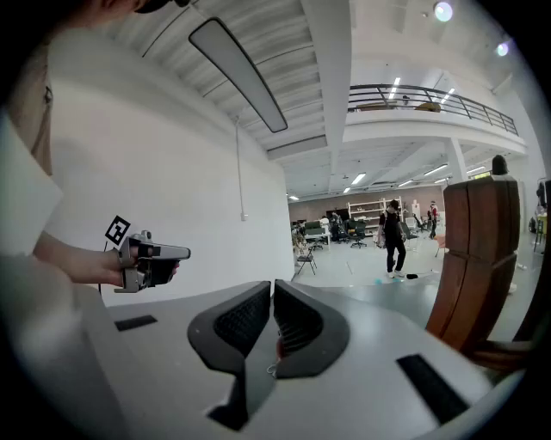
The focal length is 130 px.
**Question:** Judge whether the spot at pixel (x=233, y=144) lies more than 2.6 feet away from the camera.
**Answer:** Yep.

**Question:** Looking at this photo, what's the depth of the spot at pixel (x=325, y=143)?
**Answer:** Roughly 6.6 feet.

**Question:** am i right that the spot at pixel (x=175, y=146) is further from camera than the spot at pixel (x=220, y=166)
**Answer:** Nope.

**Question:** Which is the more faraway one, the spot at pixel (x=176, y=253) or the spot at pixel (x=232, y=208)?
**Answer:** The spot at pixel (x=232, y=208).

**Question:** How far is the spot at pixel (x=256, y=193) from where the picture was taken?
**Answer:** Roughly 6.1 feet.

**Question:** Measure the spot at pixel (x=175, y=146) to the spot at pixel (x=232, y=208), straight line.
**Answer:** Roughly 2.6 feet.

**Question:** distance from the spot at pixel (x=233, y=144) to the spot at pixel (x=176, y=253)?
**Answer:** Roughly 5.1 feet.

